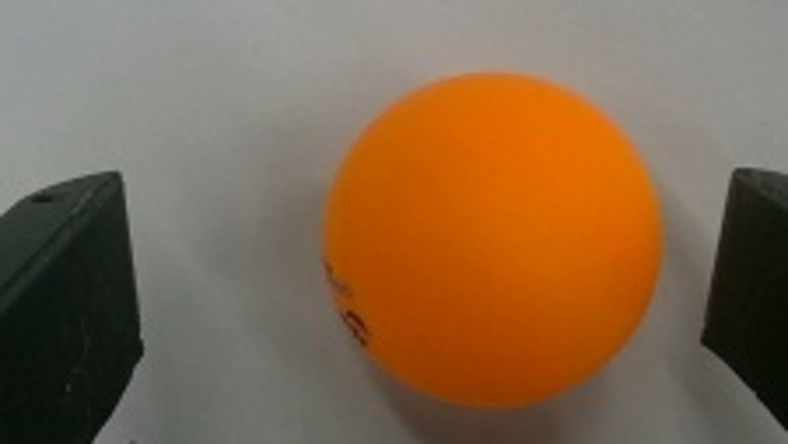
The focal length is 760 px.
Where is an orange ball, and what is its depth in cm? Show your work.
Location: (488, 239)
Edge pixels: (323, 241), (663, 241)
Size in pixels = 663 − 323 = 340 px
Physical size ≈ 3.9 cm
Distance from the camera = focal length × physical size ÷ size in pixels = 760 × 3.9 ÷ 340 = 8.7 cm
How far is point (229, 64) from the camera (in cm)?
11.7
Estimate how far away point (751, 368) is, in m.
0.089
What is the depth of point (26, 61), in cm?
11.9
